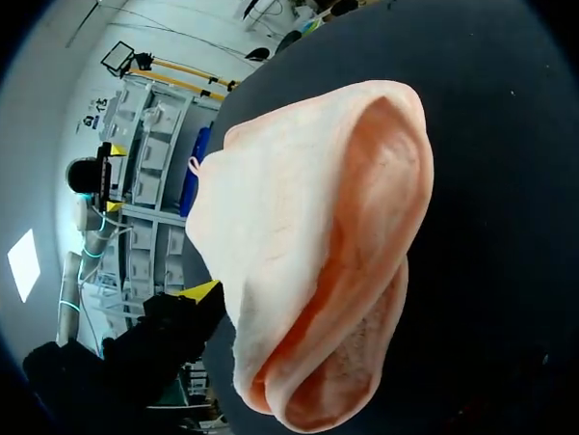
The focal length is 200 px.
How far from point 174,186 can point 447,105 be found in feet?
7.92

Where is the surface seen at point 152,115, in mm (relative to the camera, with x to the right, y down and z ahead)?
(-1235, -911, 1346)

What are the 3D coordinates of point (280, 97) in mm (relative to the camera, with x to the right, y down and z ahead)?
(-12, -153, 228)

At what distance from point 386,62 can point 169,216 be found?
2054 millimetres

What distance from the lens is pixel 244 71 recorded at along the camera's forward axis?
5.955 ft

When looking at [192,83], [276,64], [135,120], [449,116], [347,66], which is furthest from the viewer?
[192,83]

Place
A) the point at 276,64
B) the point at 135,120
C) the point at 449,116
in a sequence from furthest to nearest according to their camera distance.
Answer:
the point at 135,120
the point at 276,64
the point at 449,116

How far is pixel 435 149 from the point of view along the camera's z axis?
0.08m

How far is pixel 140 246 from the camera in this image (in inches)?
65.10

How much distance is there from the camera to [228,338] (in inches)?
10.23

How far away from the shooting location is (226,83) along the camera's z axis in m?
1.75

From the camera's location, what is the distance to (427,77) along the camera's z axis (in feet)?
0.26

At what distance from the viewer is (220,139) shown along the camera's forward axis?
1.566 feet

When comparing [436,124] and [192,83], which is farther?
[192,83]

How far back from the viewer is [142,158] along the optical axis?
4.682 feet

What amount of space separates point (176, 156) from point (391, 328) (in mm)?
2373

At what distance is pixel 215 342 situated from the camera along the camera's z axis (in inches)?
12.33

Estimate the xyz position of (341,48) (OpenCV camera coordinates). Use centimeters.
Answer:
(5.0, -16.6, 14.4)

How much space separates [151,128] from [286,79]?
1826 mm

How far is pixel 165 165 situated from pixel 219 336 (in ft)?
5.84

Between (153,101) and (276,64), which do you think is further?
(153,101)

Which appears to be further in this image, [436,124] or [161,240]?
[161,240]

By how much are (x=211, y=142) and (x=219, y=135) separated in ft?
0.34
